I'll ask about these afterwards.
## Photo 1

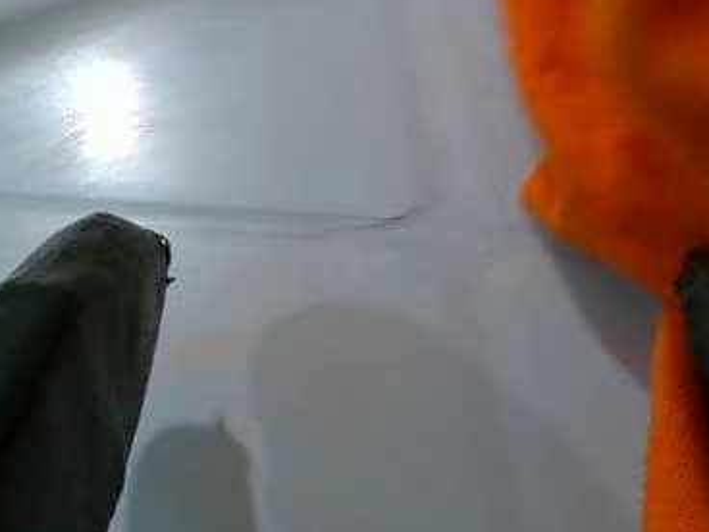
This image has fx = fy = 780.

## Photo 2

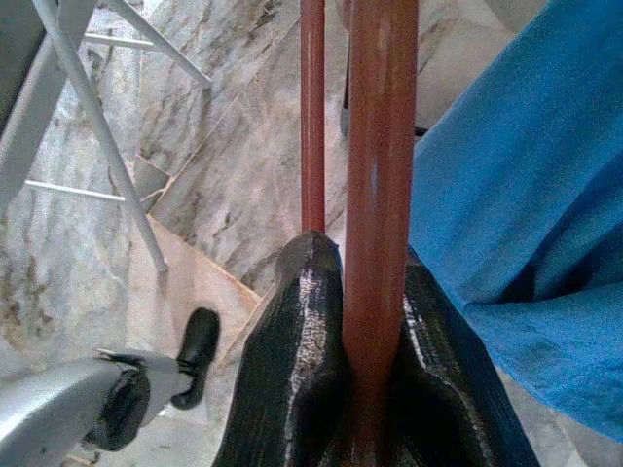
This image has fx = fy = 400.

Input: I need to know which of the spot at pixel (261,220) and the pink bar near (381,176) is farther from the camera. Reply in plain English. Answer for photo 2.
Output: Looks like the spot at pixel (261,220).
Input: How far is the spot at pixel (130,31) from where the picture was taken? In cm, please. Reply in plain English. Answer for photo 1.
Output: Close to 16.4 cm.
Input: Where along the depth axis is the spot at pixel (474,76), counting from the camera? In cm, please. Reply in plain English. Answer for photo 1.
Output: About 16.1 cm from the camera.
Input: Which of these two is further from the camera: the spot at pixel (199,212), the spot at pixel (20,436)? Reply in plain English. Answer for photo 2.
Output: It's the spot at pixel (199,212).
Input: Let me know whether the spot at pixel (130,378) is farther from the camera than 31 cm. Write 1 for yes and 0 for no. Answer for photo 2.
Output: 1
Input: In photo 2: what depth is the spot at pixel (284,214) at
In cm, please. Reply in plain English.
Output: Approximately 80.3 cm.
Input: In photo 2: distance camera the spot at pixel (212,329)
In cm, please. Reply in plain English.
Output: The camera is 76.6 cm from the spot at pixel (212,329).
